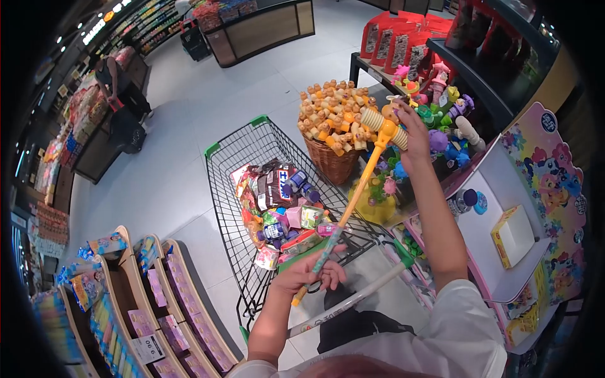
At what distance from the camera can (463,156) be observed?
0.42 metres

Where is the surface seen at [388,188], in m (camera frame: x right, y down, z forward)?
(0.356, -0.032, 0.778)

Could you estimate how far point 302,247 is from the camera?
787 mm

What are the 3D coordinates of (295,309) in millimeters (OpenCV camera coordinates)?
(-71, 815, 1222)

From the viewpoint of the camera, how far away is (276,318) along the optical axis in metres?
0.37

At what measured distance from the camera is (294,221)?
837 mm

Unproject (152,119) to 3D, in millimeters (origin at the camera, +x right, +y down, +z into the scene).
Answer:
(-1995, -995, 1795)

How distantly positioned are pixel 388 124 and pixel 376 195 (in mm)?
916

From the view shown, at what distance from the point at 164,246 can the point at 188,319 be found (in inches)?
23.69

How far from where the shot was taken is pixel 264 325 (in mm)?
366

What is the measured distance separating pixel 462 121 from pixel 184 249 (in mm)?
1836

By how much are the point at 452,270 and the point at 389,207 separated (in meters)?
1.07

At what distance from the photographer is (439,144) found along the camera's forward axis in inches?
15.35

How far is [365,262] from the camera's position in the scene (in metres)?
1.19

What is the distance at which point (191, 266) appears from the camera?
1300 mm

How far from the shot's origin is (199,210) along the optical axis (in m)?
1.57

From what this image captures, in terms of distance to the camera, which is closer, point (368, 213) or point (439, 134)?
point (439, 134)

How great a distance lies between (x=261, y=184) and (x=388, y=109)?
28.49 inches

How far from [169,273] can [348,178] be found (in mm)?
1497
